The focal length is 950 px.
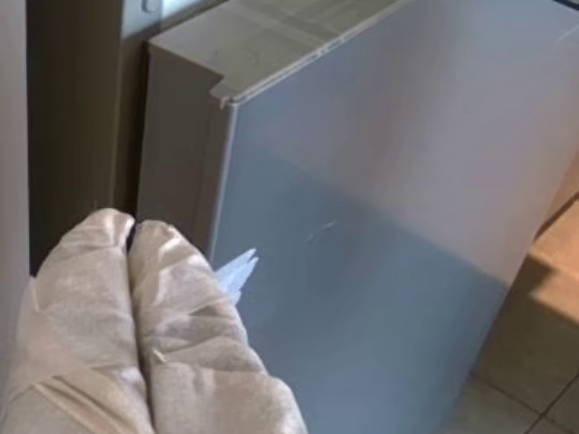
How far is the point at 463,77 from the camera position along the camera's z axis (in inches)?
24.46

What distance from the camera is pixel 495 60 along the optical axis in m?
0.65

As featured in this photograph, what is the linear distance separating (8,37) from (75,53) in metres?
0.05

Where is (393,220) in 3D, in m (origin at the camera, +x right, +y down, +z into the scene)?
(0.061, 0.003, 0.650)

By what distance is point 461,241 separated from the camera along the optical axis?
2.698 ft

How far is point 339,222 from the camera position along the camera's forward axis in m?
0.57

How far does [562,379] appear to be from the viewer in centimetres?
143.6

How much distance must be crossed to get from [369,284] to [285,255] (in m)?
0.17

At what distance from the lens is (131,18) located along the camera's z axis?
1.385ft

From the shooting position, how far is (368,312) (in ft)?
2.35

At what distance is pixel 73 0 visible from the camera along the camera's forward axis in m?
0.42

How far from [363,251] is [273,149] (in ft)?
0.64

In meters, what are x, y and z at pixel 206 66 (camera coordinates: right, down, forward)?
(-0.037, -0.064, 0.415)

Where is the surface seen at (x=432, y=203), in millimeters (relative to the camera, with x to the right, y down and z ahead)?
(91, -8, 705)

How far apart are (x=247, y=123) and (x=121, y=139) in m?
0.07

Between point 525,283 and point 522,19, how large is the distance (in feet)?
3.15

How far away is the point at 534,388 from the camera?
4.644ft
